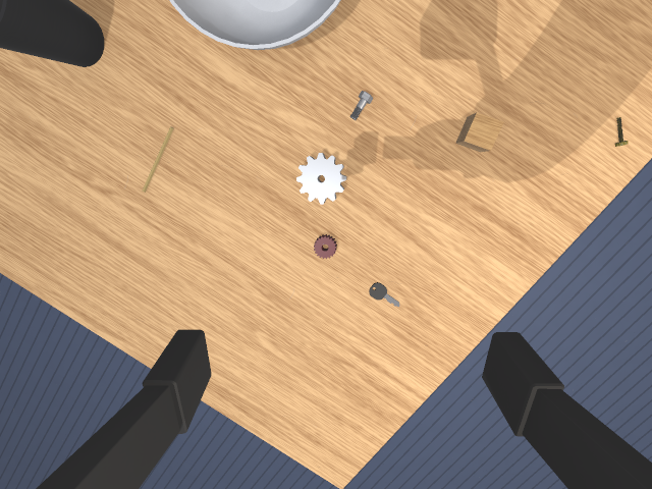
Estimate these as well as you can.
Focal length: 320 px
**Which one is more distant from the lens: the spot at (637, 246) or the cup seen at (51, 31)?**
the spot at (637, 246)

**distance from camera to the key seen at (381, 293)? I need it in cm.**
~38.2 cm

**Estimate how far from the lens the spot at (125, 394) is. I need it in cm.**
~134.8 cm

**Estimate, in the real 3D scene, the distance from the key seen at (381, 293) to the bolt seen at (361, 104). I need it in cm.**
~21.0 cm

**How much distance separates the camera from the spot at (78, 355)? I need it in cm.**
~132.3 cm

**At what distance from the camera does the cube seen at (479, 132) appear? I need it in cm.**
~31.1 cm

